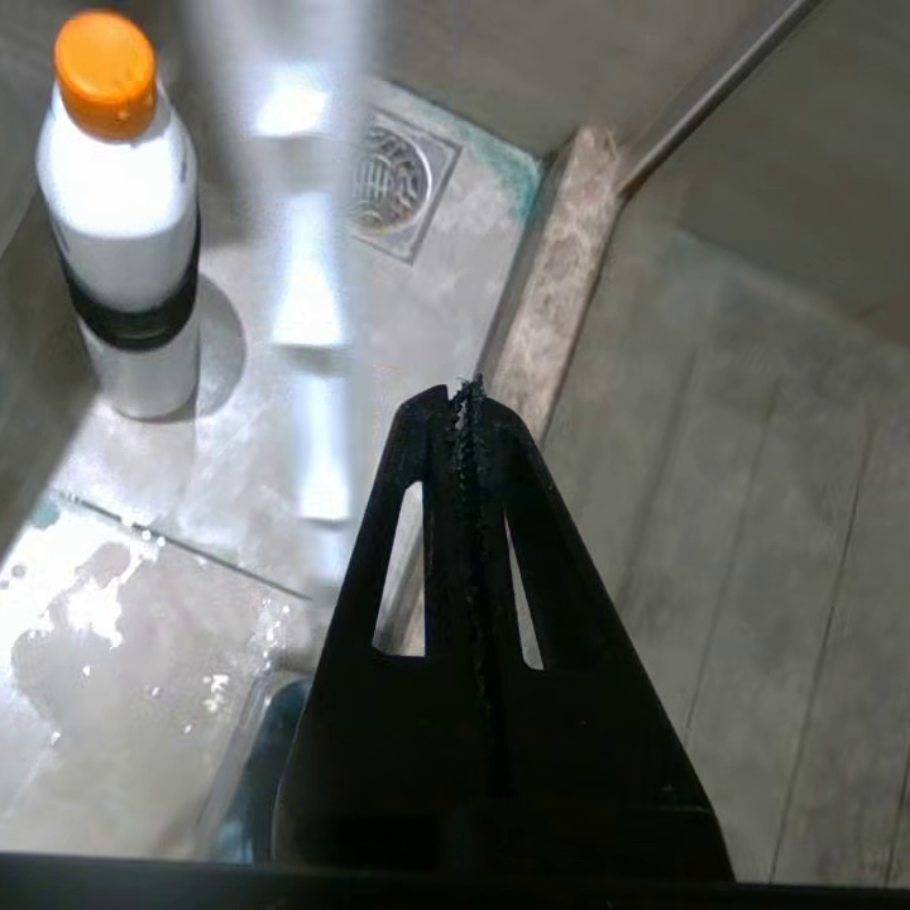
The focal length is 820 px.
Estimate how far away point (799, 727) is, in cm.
53.2
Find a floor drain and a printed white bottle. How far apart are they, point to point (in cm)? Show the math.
Floor drain: at (392, 168), depth ≈ 58.7 cm
Printed white bottle: at (116, 162), depth ≈ 28.1 cm
Offset in the image plane ≈ 14.6 cm
Depth offset = 58.7 - 28.1 = 30.6 cm
Distance = √(offset in the image plane² + depth offset²) = √(14.6² + 30.6²) = 33.9 cm
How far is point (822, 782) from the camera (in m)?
0.528
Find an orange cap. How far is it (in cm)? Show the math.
Pixel: (100, 52)
Edge pixels: (57, 75), (154, 75)
Size in pixels = 154 - 57 = 97 px
Actual size ≈ 3.0 cm
Depth = focal length × actual size / size in pixels = 820 × 3.0 / 97 = 25.4 cm
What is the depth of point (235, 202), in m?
0.553
